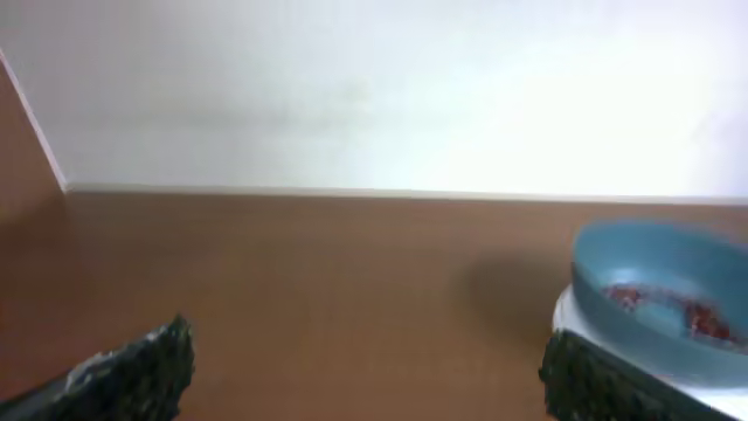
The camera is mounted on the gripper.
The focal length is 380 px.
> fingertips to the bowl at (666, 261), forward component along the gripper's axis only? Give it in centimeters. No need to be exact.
roughly 24 centimeters
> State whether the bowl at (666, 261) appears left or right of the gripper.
right
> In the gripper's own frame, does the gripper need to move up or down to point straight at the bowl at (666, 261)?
down
